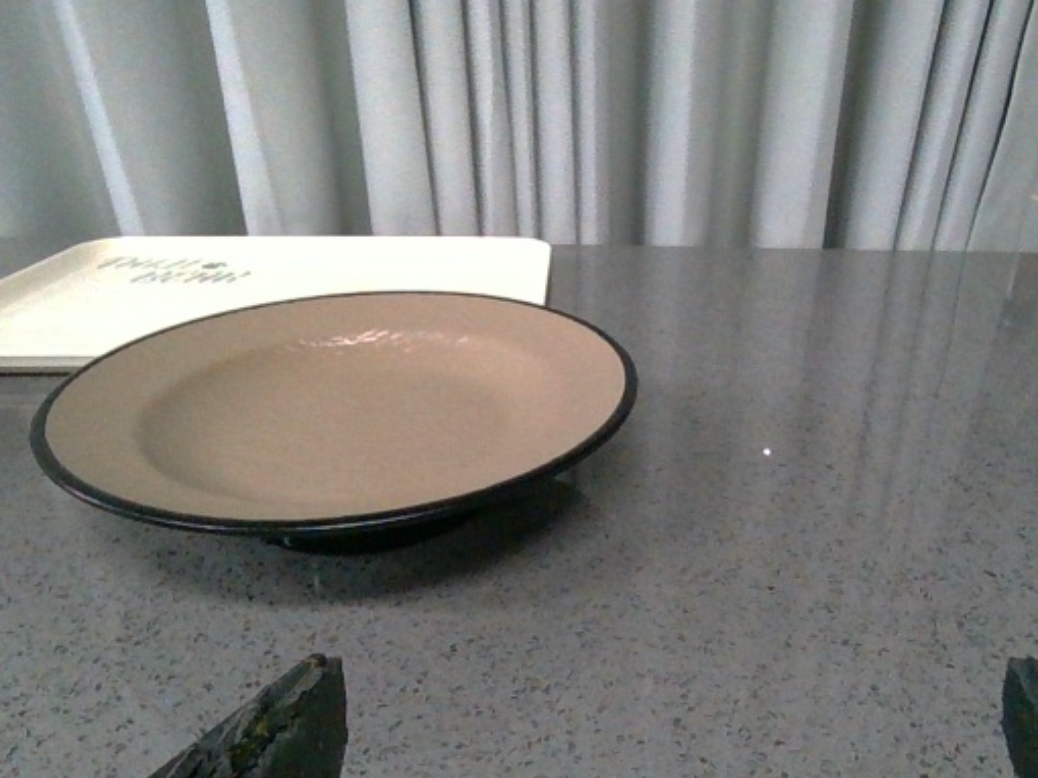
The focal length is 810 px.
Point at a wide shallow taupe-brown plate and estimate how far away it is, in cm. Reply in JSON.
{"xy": [336, 398], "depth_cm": 37.2}
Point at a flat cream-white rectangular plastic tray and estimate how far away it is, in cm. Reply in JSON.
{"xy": [243, 275], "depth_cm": 60.3}
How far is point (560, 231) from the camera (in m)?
0.71
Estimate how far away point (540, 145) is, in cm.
67.3
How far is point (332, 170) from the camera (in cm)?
71.0
